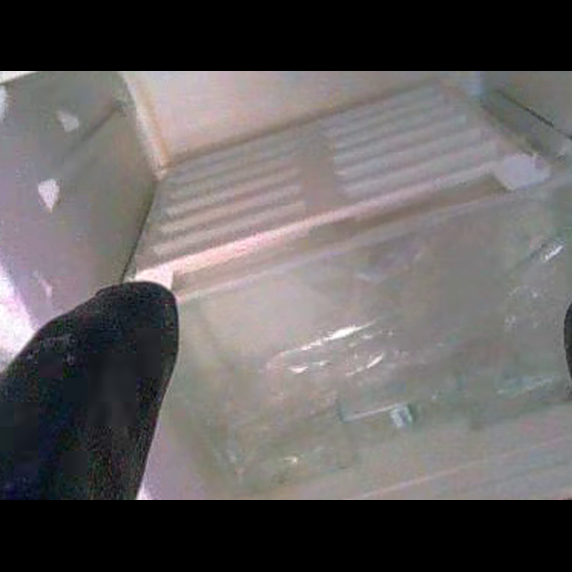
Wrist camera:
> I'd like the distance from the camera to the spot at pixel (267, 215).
46.2cm
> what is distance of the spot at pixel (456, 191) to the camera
42.2cm
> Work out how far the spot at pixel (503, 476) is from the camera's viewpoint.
50.2cm
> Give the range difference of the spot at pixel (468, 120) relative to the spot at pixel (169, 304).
37.1cm
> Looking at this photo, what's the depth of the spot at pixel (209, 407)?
57.0cm
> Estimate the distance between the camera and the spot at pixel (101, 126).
55.6cm
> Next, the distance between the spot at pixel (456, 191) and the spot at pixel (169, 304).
35.4cm
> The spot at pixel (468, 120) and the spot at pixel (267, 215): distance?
17.3cm
